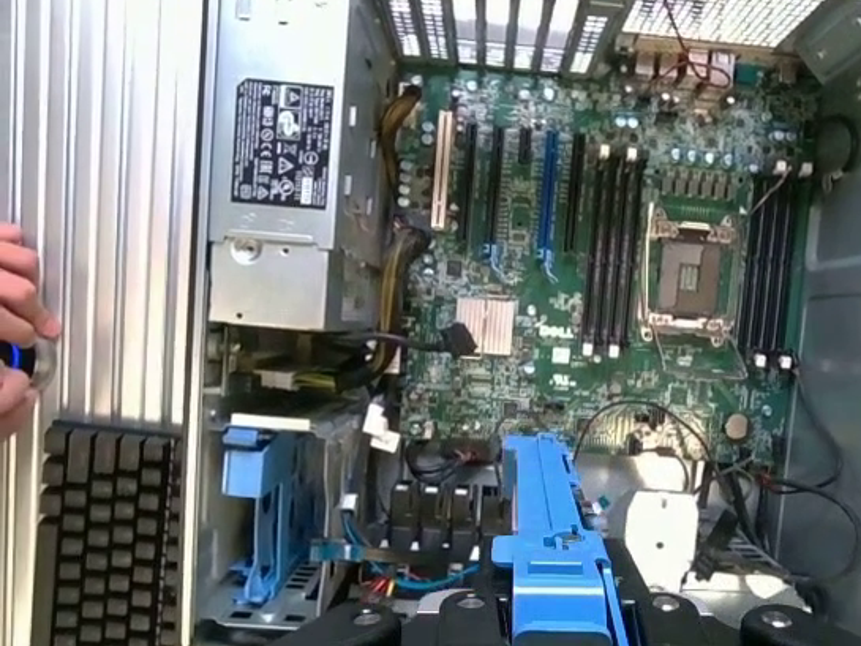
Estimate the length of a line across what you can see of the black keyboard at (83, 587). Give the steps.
Actual span ≈ 9.4 cm
Edge pixels: (35, 584), (161, 592)
Apparent span = √((161 − 35)² + (592 − 584)²) = 126 px
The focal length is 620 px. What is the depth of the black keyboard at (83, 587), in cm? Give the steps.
Distance from the camera = focal length × actual span ÷ apparent span = 620 × 9.4 ÷ 126 = 46.3 cm
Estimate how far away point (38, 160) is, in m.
0.48
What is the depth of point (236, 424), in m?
0.35
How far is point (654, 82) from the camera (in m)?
0.47
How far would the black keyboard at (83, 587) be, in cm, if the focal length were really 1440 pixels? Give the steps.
Distance from the camera = focal length × actual span ÷ apparent span = 1440 × 9.4 ÷ 126 = 107.4 cm
